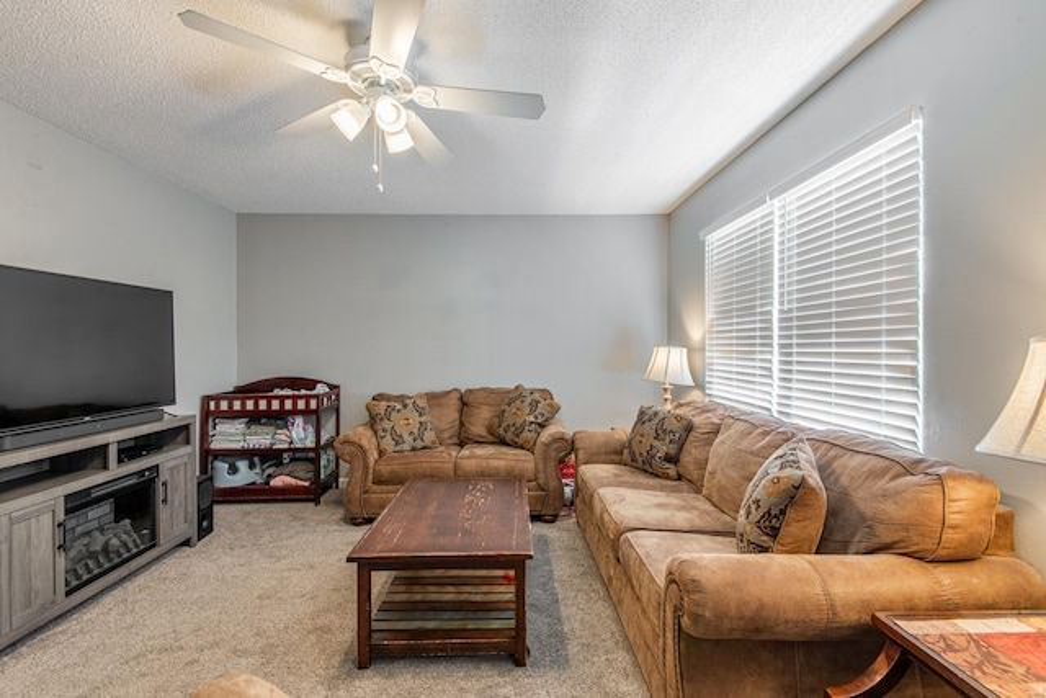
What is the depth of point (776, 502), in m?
1.58
